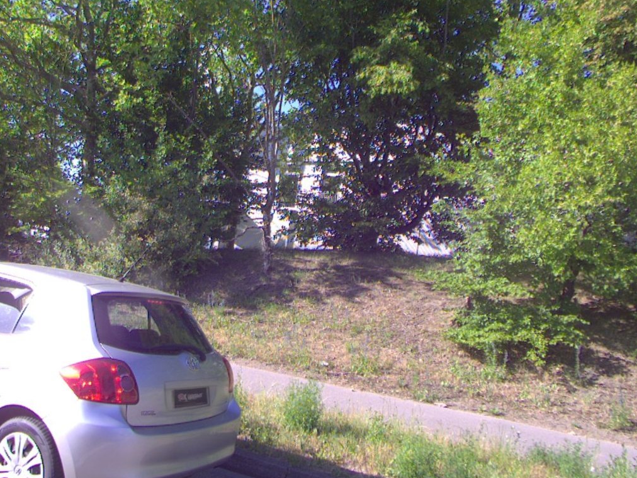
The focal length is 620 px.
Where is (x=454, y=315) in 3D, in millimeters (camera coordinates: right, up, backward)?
(2445, -1358, -11821)

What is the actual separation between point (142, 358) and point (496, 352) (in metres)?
7.45

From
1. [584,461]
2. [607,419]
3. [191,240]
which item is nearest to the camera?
[584,461]

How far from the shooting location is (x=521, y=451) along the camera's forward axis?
6.56 m

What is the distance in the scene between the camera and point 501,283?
10276 mm

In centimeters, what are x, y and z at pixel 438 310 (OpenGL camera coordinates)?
(224, -134, -1228)

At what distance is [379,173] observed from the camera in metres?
16.3

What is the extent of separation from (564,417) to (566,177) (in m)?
3.43

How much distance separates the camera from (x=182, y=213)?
570 inches

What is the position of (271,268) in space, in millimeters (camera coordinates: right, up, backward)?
(-1104, -659, -14391)

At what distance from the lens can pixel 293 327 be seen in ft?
39.1

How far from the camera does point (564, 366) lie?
10.1 meters

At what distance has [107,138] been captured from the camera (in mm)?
16163

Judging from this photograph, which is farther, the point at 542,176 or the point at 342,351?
the point at 342,351

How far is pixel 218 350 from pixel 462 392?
230 inches

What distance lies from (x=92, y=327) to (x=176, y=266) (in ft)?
35.9

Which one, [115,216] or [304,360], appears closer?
[304,360]

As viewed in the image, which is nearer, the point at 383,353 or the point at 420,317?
the point at 383,353

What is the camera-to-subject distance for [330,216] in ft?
52.2

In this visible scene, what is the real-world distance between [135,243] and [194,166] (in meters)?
4.00

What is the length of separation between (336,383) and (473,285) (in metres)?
2.88

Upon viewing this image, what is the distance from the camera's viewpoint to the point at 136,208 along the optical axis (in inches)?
546

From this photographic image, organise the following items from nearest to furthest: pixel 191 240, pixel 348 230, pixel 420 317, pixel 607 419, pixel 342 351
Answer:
pixel 607 419 → pixel 342 351 → pixel 420 317 → pixel 191 240 → pixel 348 230
